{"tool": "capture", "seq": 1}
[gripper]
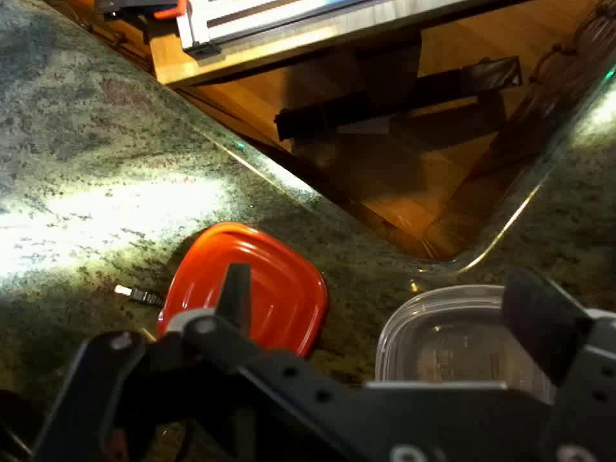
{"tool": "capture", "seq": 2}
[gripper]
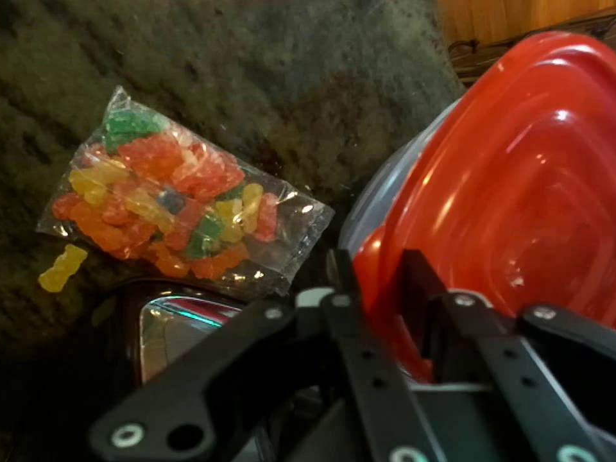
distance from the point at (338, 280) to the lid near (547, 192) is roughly 0.108 metres
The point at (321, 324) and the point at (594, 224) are 0.149 metres apart.
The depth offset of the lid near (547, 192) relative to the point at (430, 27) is -0.090 metres.
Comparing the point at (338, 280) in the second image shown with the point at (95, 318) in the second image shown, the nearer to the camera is the point at (338, 280) in the second image shown.
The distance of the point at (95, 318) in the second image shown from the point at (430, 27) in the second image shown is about 0.254 metres.
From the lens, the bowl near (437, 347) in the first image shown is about 0.362 metres away.
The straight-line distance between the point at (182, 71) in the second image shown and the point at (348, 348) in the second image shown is 0.203 metres.
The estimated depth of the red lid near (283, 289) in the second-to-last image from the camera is 0.469 metres.
